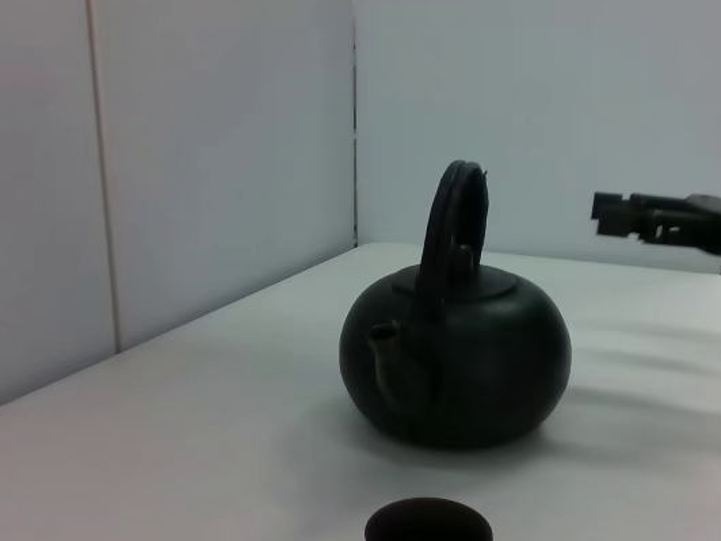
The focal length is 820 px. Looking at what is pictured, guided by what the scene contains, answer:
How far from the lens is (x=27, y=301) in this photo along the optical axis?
54.4 cm

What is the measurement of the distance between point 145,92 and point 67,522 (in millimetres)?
340

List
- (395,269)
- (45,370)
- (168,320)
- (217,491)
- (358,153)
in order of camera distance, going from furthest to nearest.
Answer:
1. (358,153)
2. (395,269)
3. (168,320)
4. (45,370)
5. (217,491)

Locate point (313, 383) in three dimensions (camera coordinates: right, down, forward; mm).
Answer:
(-32, 76, 557)

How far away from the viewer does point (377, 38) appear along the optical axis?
91.5 cm

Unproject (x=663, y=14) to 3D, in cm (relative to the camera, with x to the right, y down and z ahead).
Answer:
(29.0, -24.6, 79.4)

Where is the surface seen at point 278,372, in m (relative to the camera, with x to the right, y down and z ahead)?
(-0.057, 0.071, 0.577)

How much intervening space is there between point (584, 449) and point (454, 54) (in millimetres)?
542

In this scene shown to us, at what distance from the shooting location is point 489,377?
0.423 meters

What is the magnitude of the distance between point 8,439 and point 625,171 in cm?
62.9

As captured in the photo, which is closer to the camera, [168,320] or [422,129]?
[168,320]

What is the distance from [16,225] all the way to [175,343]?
0.522 ft

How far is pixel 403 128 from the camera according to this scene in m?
0.928

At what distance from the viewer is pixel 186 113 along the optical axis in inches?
26.24

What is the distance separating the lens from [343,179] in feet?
3.061

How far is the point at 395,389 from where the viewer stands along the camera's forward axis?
1.328ft

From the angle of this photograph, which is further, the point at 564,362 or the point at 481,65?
the point at 481,65

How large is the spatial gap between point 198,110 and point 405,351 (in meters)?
0.368

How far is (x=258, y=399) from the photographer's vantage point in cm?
53.3

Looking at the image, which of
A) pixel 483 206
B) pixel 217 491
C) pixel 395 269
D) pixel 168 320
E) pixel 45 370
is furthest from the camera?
pixel 395 269

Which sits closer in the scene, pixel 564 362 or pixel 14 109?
pixel 564 362

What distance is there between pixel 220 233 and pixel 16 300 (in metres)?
0.219

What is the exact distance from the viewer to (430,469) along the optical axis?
43.7 cm
